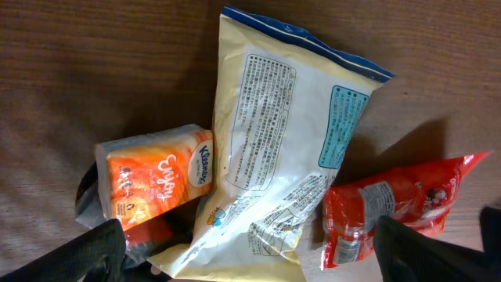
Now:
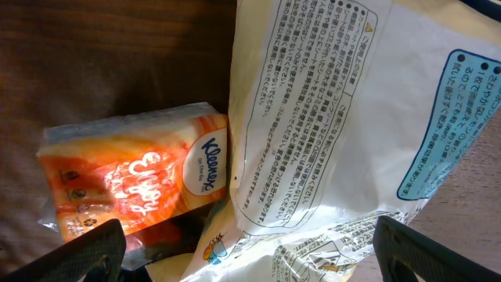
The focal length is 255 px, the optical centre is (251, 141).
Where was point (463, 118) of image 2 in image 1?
[344, 120]
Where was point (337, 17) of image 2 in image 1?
[276, 71]
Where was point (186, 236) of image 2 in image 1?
[176, 233]
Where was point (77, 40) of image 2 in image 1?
[101, 85]
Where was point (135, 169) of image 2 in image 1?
[161, 166]
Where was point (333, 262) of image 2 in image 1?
[289, 223]
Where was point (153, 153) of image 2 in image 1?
[172, 155]
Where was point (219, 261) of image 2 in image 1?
[220, 222]
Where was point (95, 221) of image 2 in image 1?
[133, 205]
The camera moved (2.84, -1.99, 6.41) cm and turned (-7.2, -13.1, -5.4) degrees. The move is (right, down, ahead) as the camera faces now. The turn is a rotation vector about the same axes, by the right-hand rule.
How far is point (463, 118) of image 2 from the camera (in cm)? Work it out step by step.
In image 1: (344, 120)
Lens distortion: small
Corrected for the turn = (344, 120) rotated by (7.2, 13.1, 5.4) degrees = (423, 96)
Shift in x = 423 − 463 = -40 px
Pixels from centre = 423 − 251 = 172 px
Depth = (focal length × move right − pixels from centre × move ahead) ÷ shift = (255 × 2.84 − 172 × 6.41) ÷ (-40) = (724.2 − 1102.52) ÷ (-40) = -378.32 ÷ (-40) = 9.5 cm
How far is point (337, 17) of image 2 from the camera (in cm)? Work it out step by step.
In image 1: (276, 71)
Lens distortion: small
Corrected for the turn = (276, 71) rotated by (7.2, 13.1, 5.4) degrees = (349, 36)
Shift in y = 36 − 17 = 19 px
Pixels from centre = 36 − 141 = -105 px
Depth = (focal length × move down − pixels from centre × move ahead) ÷ shift = (255 × (-1.99) − (-105) × 6.41) ÷ 19 = (-507.45 − (-673.05)) ÷ 19 = 165.6 ÷ 19 = 8.7 cm
